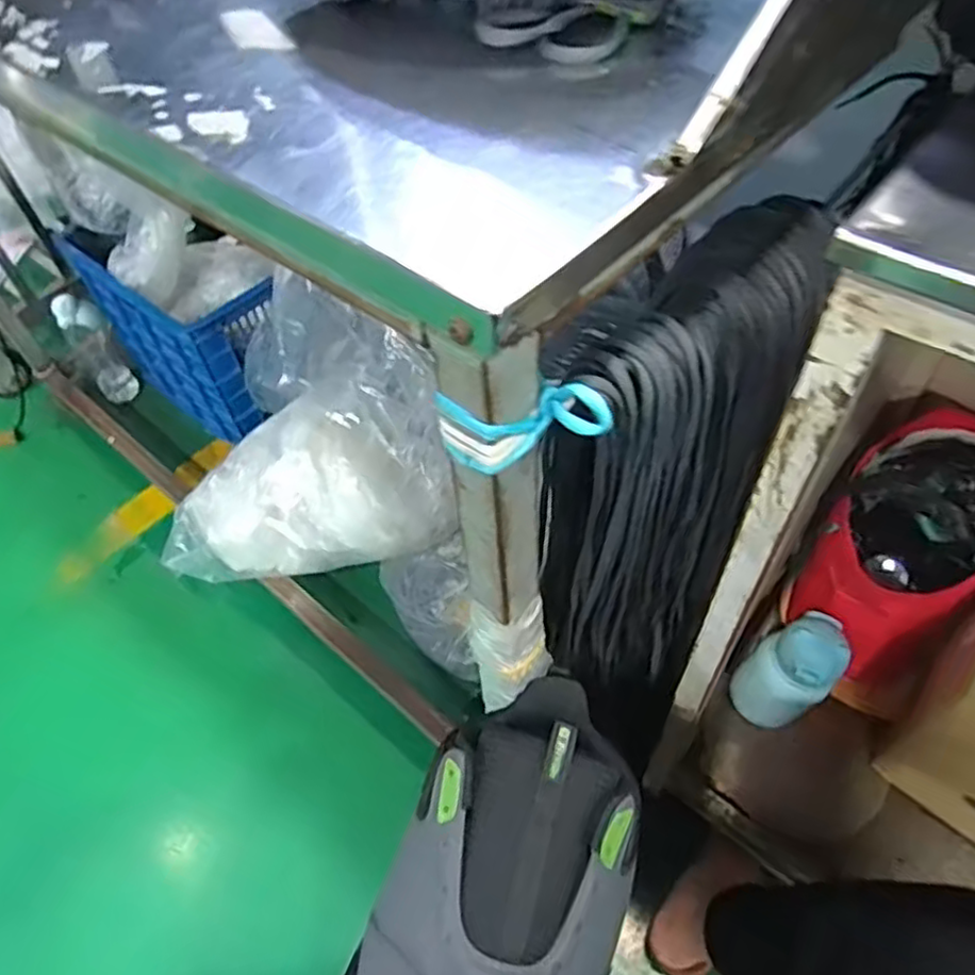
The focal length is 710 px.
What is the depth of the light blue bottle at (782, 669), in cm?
79.7
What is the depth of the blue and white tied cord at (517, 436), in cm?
29.0
